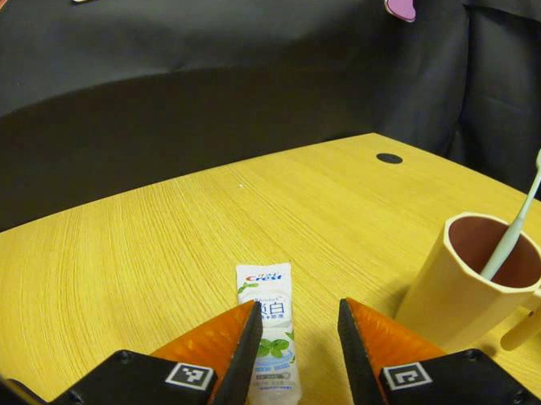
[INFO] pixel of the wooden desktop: column 130, row 251
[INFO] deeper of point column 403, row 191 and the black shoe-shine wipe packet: No black shoe-shine wipe packet visible
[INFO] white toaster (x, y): Not found
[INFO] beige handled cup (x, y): column 464, row 291
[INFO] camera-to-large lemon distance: Not in this picture
